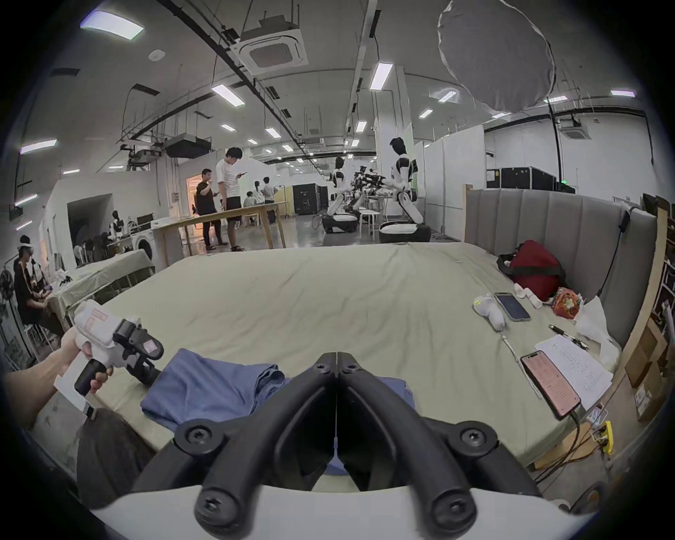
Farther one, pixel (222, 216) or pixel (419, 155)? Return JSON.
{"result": "pixel (419, 155)"}
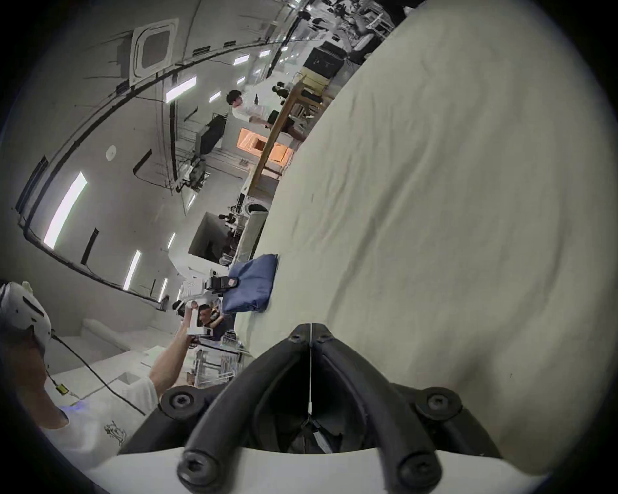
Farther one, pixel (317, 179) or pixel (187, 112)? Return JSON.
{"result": "pixel (187, 112)"}
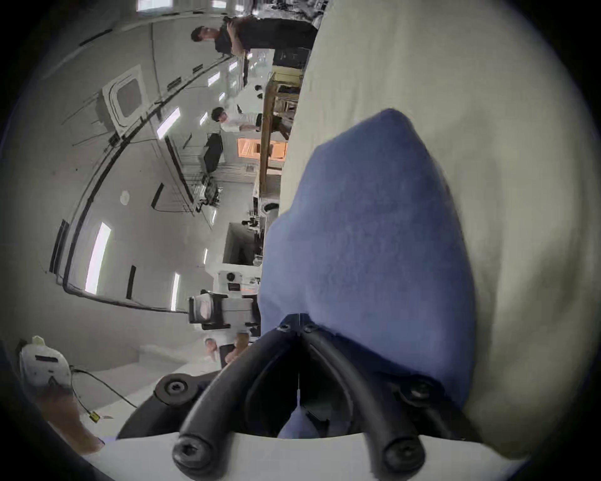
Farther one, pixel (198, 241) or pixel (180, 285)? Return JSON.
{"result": "pixel (198, 241)"}
